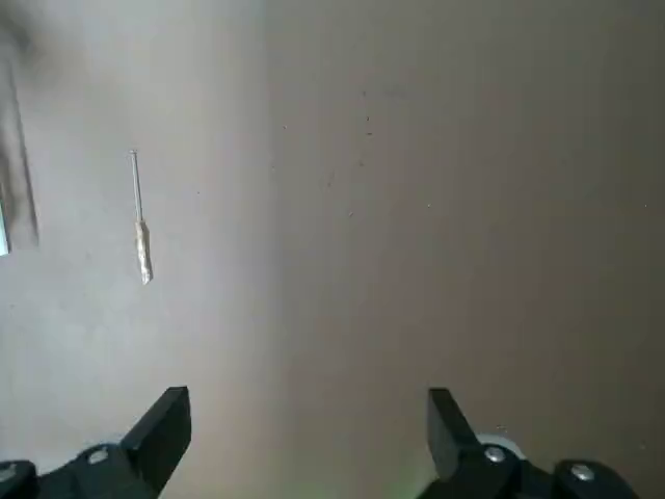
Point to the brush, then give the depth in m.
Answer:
(140,218), 0.594 m

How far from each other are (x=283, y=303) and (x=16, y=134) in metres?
0.458

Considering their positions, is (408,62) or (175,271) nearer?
(408,62)

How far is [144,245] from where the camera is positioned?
1.969 feet

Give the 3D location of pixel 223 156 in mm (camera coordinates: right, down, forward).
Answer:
(-158, -136, 577)

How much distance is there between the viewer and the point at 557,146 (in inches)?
22.22

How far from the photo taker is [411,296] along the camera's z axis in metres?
0.604

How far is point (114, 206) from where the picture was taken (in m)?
0.592

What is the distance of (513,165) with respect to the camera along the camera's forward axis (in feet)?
1.871

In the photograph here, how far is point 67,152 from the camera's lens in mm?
581

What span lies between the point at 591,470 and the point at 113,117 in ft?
2.151

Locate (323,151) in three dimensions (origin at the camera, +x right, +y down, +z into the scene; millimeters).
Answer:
(-15, -142, 573)

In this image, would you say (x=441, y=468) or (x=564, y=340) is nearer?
(x=441, y=468)

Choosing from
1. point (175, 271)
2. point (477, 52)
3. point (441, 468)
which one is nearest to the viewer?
point (441, 468)

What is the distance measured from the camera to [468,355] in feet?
2.021

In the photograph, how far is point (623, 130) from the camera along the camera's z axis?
1.834 feet

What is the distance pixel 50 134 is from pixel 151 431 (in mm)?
630

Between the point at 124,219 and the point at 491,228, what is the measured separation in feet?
1.779
